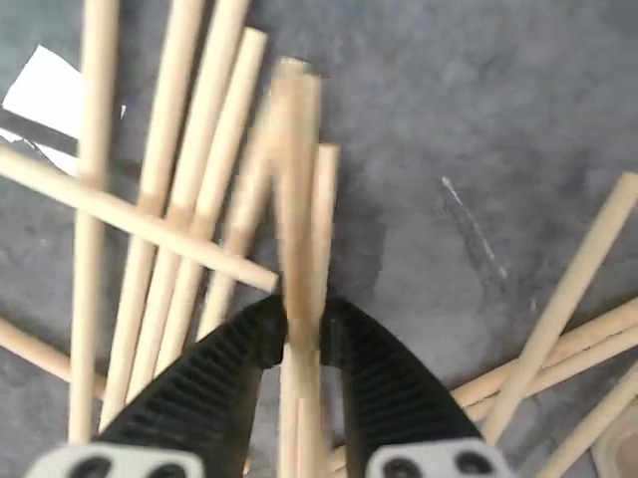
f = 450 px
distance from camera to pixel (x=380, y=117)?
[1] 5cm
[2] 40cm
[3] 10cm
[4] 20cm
3
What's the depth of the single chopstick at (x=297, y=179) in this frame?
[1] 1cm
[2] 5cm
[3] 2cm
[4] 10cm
4
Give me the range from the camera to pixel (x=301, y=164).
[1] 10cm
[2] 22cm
1
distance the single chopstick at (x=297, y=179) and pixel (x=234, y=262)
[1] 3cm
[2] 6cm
1
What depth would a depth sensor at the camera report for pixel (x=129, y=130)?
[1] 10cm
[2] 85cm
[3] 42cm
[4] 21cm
1
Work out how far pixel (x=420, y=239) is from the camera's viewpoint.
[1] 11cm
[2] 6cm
1
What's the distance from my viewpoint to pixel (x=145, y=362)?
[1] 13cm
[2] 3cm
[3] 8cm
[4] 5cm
1
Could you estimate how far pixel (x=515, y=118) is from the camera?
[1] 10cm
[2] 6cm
1
